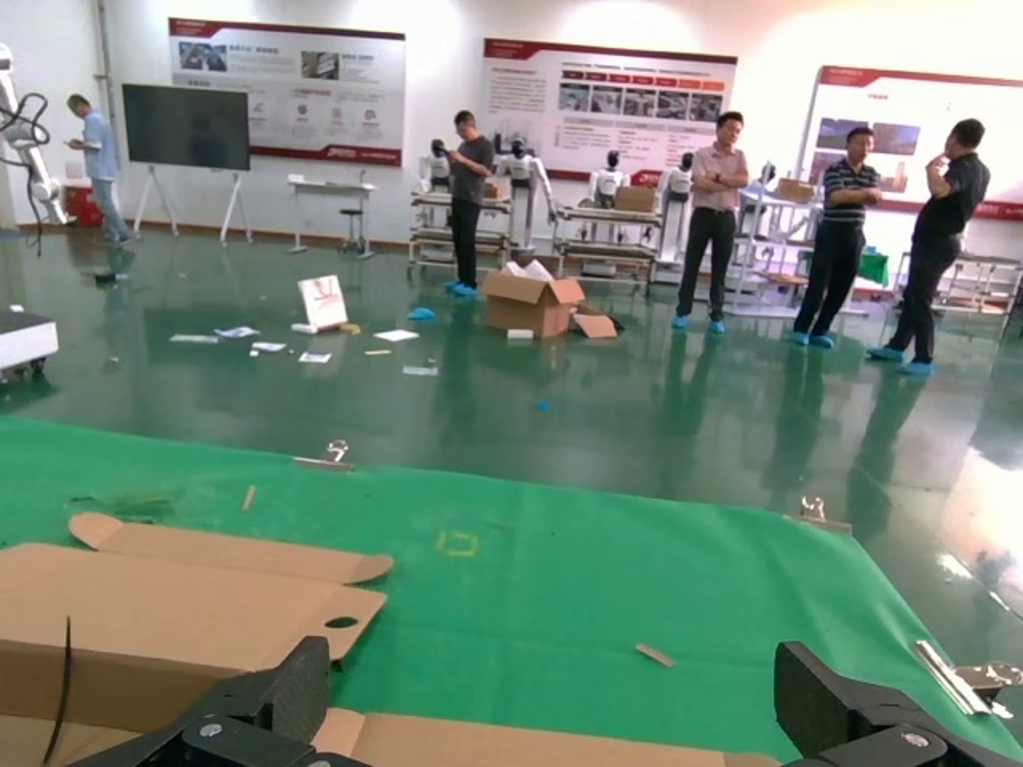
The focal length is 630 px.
1. In the real world, how long is the carton at (520, 302)?
1.9 ft
2. Can you estimate how wide the carton at (520, 302) actually is?
1.1 ft
